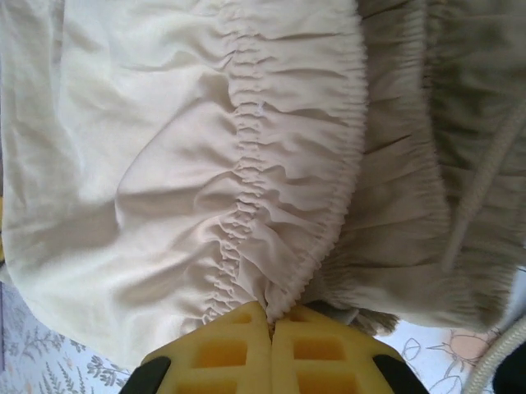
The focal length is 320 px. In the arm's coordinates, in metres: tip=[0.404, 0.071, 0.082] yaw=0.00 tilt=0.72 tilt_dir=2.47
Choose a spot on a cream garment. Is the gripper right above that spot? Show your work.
Cream garment: at (165, 164)
Where the gripper would land: (297, 302)
Offset right in the picture ≈ -0.069 m
Offset up in the picture ≈ 0.051 m
Picture right, in the arm's axes = (cos(yaw), sin(yaw)) = (cos(0.00), sin(0.00)) = (1.000, 0.000)
Picture up, in the arm's axes = (-sin(yaw), cos(yaw)) = (0.000, 1.000)
Move = offset right * picture right + offset up * picture up = -0.069 * (1.000, 0.000) + 0.051 * (0.000, 1.000) = (-0.069, 0.051) m
New position = tip + move = (0.404, 0.071) + (-0.069, 0.051) = (0.335, 0.122) m
Length of the move = sqrt((-0.069)^2 + 0.051^2) = 0.086 m
Lined up (within 0.02 m)? 0.086 >= 0.02, so no
